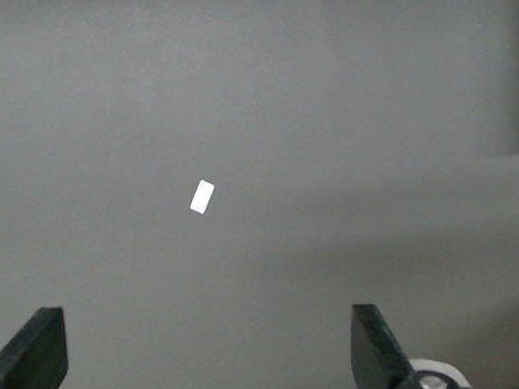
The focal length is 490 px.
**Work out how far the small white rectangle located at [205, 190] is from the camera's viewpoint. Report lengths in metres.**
0.578

